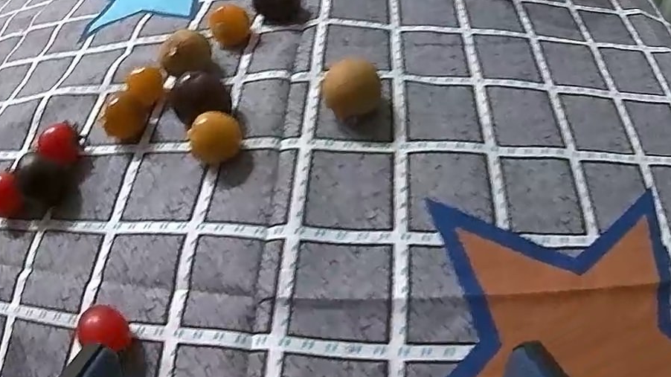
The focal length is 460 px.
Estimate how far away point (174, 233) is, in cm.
17.1
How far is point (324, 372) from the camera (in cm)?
13.9
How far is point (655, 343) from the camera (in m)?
0.127
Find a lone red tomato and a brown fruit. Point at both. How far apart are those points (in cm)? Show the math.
Lone red tomato: at (104, 326), depth ≈ 14.0 cm
Brown fruit: at (352, 88), depth ≈ 18.0 cm
Gap across the image ≈ 12.3 cm
Depth gap = 18.0 - 14.0 = 4.0 cm
Straight-line distance = √(gap across the image² + depth gap²) = √(12.3² + 4.0²) = 12.9 cm
